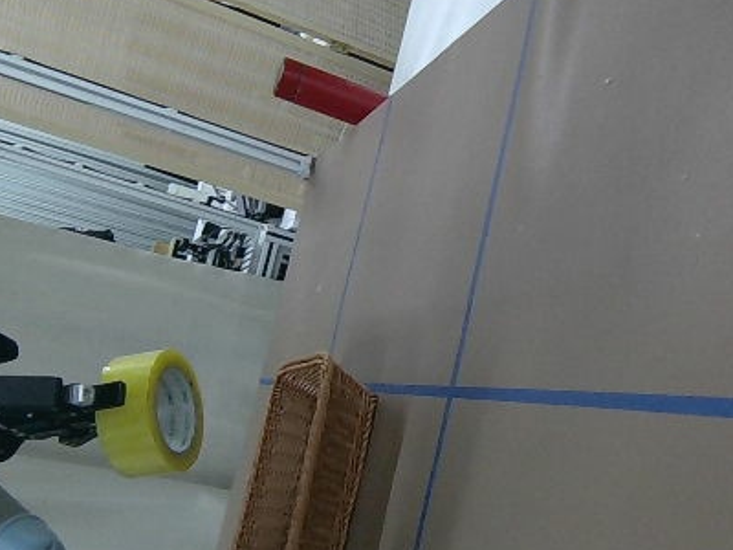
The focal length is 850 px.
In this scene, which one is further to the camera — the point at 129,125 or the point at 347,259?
the point at 129,125

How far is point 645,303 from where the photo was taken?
0.487 metres

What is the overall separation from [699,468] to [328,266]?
2.792 ft

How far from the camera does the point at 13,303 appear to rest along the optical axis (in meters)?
1.900

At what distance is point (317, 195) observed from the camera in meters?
1.416

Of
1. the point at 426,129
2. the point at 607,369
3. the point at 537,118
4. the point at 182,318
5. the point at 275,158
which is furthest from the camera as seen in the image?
the point at 182,318

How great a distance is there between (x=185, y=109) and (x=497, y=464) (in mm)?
1490

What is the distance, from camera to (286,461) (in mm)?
1025

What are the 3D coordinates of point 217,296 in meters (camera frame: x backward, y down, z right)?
(-2.015, 0.051, -0.348)

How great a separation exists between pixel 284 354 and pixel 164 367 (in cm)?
56.0

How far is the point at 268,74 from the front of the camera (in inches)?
75.67

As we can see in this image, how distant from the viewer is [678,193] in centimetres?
48.7

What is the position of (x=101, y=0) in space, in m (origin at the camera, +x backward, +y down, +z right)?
(-1.817, -0.561, -0.540)

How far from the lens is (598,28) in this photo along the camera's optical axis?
2.103 ft

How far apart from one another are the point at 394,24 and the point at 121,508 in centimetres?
125.6

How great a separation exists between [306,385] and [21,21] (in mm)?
1199

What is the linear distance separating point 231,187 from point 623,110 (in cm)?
153.8

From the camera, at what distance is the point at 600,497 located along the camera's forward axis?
1.564 feet

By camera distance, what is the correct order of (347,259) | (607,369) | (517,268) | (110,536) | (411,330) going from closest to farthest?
(607,369)
(517,268)
(411,330)
(347,259)
(110,536)

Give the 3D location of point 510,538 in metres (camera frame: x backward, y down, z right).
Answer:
(-0.557, 0.178, 0.097)

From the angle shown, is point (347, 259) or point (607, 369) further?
point (347, 259)

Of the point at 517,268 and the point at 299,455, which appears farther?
the point at 299,455

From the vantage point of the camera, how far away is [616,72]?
23.45 inches
